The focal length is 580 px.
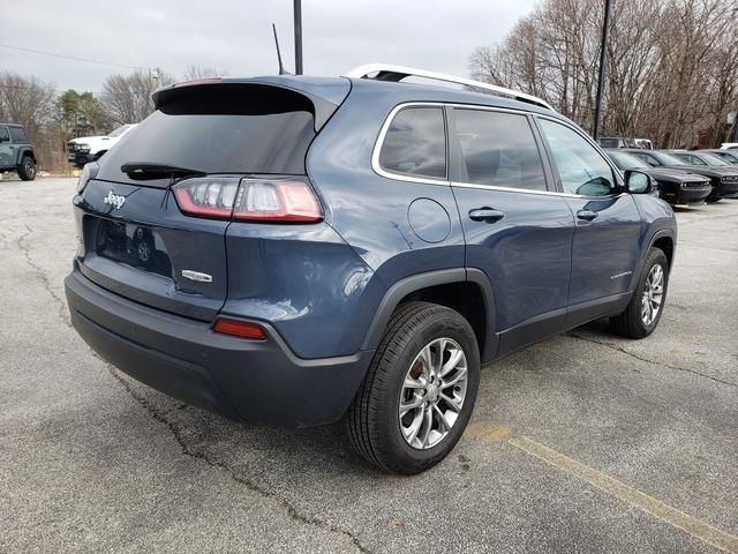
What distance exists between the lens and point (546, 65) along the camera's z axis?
41.0 metres

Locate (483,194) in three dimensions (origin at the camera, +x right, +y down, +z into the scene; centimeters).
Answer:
(56, -41, 284)

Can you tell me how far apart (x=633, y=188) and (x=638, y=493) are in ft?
7.89

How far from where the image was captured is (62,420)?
3.11 metres

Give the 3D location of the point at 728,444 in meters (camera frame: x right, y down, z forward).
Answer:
(1.86, 0.87, 2.99)

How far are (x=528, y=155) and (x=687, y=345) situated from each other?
2.41 metres

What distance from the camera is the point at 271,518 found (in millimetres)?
2328

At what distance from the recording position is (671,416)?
10.9ft

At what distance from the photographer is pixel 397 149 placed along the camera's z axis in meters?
2.53

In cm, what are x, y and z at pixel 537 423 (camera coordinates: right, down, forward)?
(94, 81, 320)

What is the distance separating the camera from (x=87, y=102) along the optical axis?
206ft

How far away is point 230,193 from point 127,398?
183 cm

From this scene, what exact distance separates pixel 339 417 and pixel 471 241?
1000mm

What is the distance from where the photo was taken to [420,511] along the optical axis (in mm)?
2393

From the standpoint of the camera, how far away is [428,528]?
2.29 meters

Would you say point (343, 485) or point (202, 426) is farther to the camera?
point (202, 426)

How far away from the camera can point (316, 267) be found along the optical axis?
2129 mm

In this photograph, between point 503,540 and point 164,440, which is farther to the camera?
point 164,440

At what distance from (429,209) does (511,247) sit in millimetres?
650

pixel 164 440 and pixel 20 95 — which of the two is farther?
pixel 20 95

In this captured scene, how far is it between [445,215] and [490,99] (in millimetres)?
935

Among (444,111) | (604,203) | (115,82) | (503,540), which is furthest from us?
(115,82)

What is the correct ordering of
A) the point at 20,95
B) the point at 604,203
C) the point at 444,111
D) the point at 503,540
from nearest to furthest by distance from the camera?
the point at 503,540 → the point at 444,111 → the point at 604,203 → the point at 20,95
